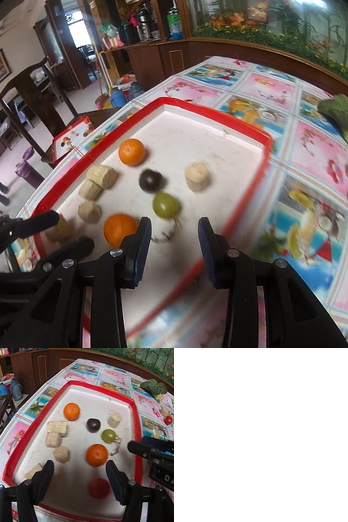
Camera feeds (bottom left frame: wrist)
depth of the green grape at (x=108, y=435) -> 18.4 centimetres or so.
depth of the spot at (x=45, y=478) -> 8.2 centimetres or so.
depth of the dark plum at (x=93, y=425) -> 19.2 centimetres or so.
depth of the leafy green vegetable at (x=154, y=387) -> 35.3 centimetres or so.
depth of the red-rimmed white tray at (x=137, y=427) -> 21.3 centimetres or so.
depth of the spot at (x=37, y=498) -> 6.1 centimetres or so.
